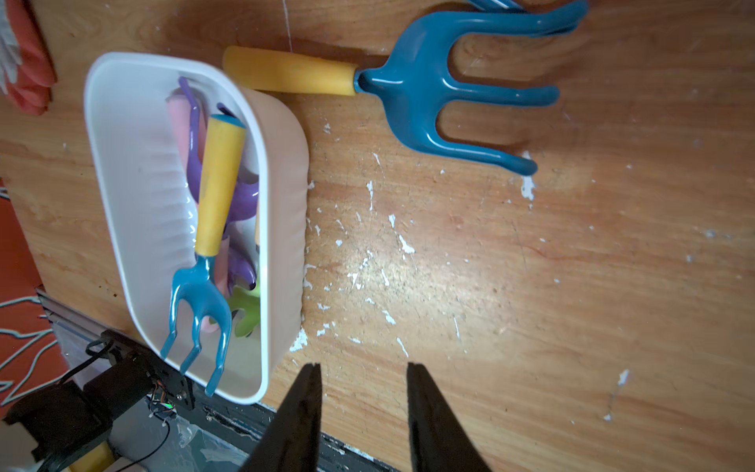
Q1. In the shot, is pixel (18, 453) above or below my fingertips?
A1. In the shot, pixel (18, 453) is below the fingertips.

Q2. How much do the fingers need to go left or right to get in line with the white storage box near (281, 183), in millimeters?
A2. 59 millimeters to the left, approximately.

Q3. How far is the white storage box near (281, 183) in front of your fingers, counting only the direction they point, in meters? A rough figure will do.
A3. About 0.10 meters.

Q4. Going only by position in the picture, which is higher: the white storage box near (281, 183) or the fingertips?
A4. In the picture, the white storage box near (281, 183) appears higher than the fingertips.

